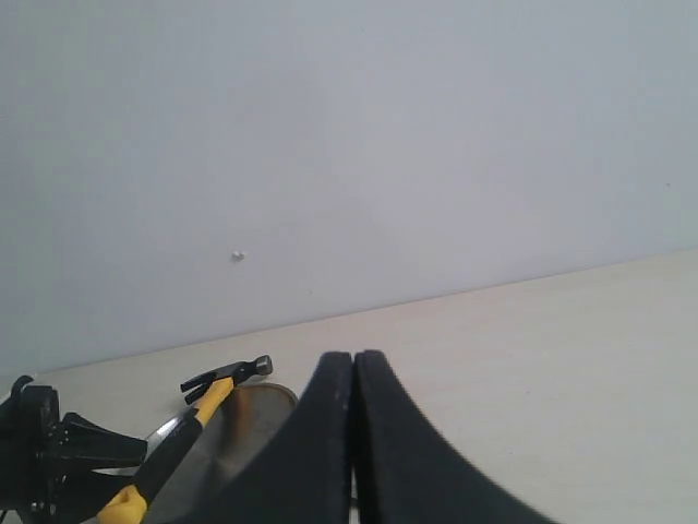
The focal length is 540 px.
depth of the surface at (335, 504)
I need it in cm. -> 6.4 cm.
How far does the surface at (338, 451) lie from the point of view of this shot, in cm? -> 7.8 cm.
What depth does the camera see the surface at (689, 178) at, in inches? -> 22.7 in.
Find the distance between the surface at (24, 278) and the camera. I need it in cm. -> 89.6 cm.
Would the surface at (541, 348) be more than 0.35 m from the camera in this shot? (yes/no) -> Yes.
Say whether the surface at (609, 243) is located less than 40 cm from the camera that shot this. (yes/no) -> No.
